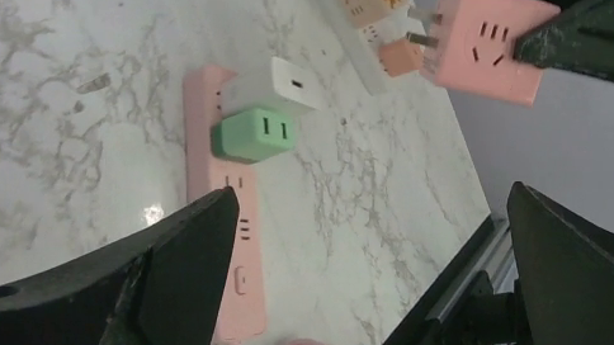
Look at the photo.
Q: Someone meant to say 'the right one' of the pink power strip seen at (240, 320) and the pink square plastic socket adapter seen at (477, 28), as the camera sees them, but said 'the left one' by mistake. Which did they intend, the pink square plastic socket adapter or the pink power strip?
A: The pink square plastic socket adapter
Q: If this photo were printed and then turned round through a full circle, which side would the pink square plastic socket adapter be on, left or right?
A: Right
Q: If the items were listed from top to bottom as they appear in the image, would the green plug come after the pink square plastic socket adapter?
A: Yes
